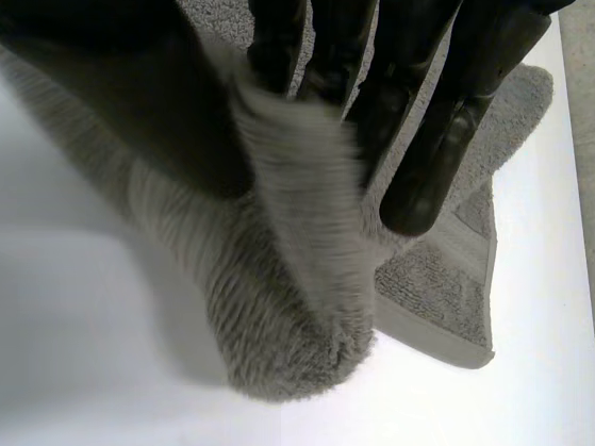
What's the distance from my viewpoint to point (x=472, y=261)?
30.3 cm.
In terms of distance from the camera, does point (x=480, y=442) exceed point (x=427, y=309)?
Yes.
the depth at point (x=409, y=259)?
25.1 cm.
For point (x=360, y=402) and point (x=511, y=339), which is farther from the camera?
Point (x=511, y=339).
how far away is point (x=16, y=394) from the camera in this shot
12.0 cm.
